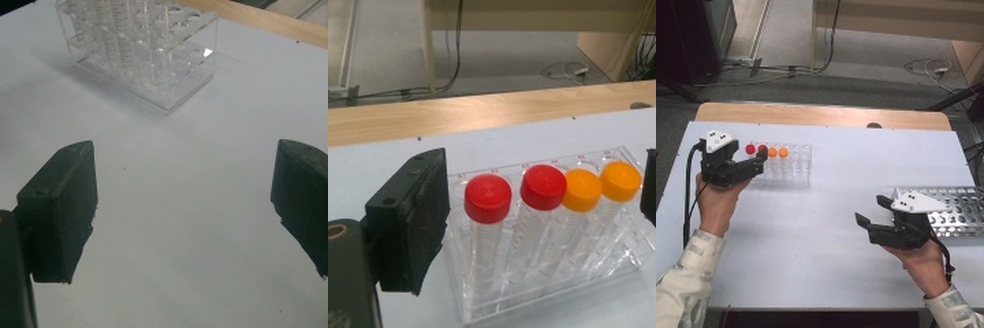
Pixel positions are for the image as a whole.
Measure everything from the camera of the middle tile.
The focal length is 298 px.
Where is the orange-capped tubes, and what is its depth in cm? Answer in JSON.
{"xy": [582, 189], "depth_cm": 14.5}
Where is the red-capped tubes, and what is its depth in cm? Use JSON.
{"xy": [488, 198], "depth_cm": 12.7}
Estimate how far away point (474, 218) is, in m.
0.130
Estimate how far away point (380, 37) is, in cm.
201.6
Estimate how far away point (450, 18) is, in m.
1.329
